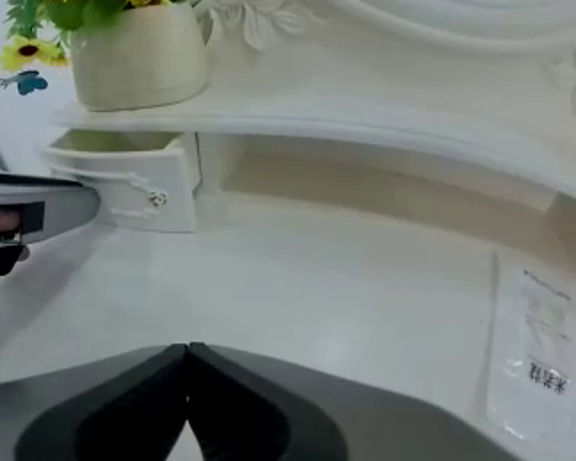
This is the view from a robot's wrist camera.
<question>How far does the camera sit from the spot at pixel (312, 280)? In cm, please. Reply in plain English.</question>
<answer>That's 19.7 cm.</answer>
<question>Where in the image do you see the drawer, and how far from the camera (in cm)?</question>
<answer>(139, 177), 16.8 cm</answer>
